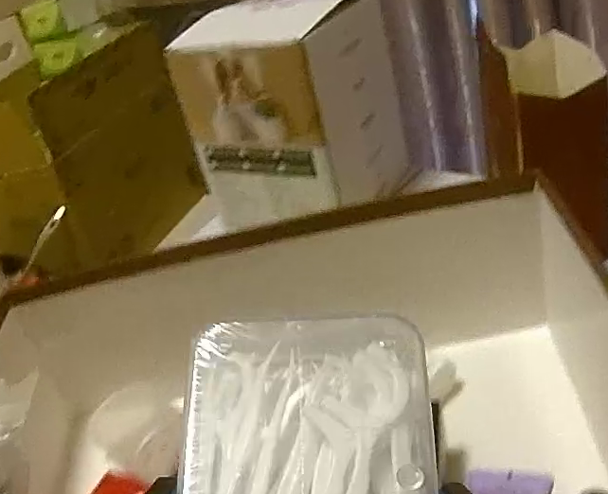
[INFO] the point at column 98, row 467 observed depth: 444 mm.
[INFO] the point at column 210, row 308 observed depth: 438 mm.
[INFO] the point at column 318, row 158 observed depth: 553 mm.
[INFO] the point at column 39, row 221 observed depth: 1215 mm.
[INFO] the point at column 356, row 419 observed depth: 138 mm.
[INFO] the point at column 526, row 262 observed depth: 425 mm.
